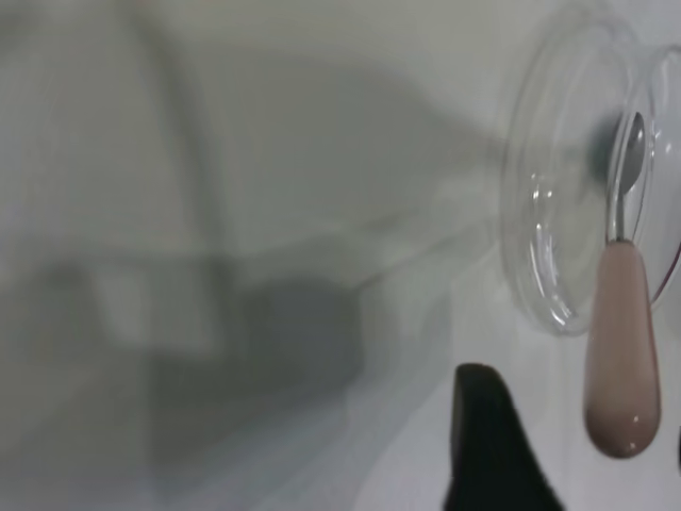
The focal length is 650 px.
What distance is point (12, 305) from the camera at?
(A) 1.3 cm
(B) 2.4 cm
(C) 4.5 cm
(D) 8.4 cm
D
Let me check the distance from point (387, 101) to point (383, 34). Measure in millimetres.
13 mm
